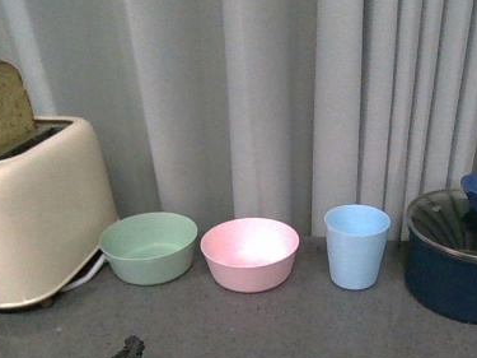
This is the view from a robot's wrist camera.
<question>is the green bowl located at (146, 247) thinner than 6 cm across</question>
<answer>No</answer>
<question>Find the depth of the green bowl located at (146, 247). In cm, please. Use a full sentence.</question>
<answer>The z-distance from the camera to the green bowl located at (146, 247) is 65.6 cm.</answer>
